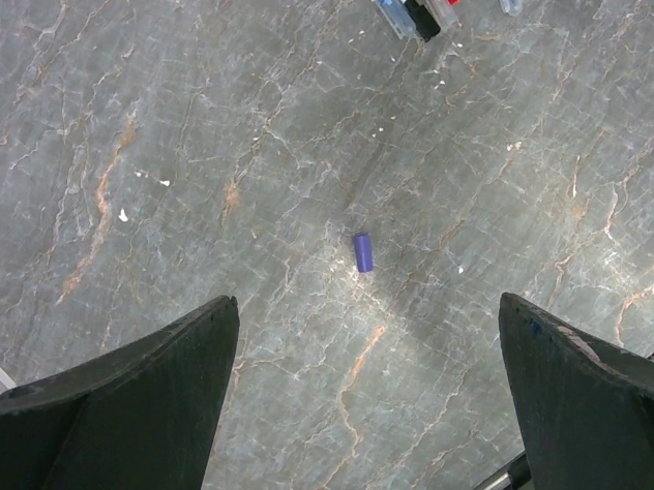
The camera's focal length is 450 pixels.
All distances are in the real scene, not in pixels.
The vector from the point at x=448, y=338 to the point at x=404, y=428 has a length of 90 mm.
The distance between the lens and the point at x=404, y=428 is 385 mm.
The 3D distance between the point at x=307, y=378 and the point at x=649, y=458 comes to 346 mm.
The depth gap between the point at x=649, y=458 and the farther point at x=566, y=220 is 283 mm.
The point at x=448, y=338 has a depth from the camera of 371 mm.
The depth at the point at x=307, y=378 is 392 mm.
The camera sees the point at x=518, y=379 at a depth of 121 mm.
